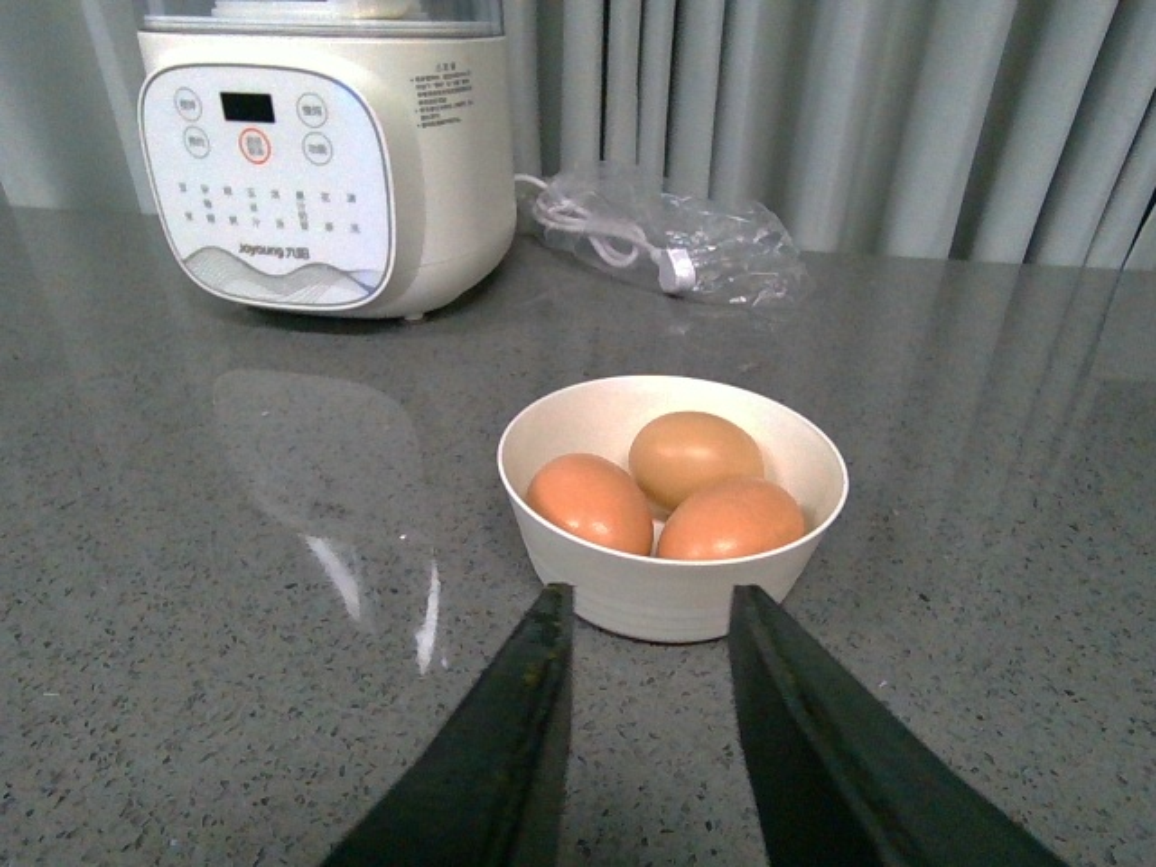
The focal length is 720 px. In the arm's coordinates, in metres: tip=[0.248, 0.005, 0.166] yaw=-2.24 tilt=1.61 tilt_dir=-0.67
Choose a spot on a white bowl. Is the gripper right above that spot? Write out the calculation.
White bowl: pixel (615, 596)
Going straight down, the gripper lands: below the image
Gap right in the image ≈ 0.001 m
Gap up in the image ≈ 0.096 m
Image right, in the arm's axes = (cos(yaw), sin(yaw)) = (cos(-2.24), sin(-2.24)) = (-0.620, -0.784)
Image up, in the arm's axes = (-sin(yaw), cos(yaw)) = (0.784, -0.620)
Move = gap right × image right + gap up × image up = 0.001 × (-0.620, -0.784) + 0.096 × (0.784, -0.620) = (0.075, -0.060) m
Goal = tip + move = (0.248, 0.005) + (0.075, -0.060) = (0.323, -0.055) m
Length of the move = √(0.075² + (-0.060)²) = 0.096 m
Lined up (within 0.02 m)? 0.096 ≥ 0.02, so no
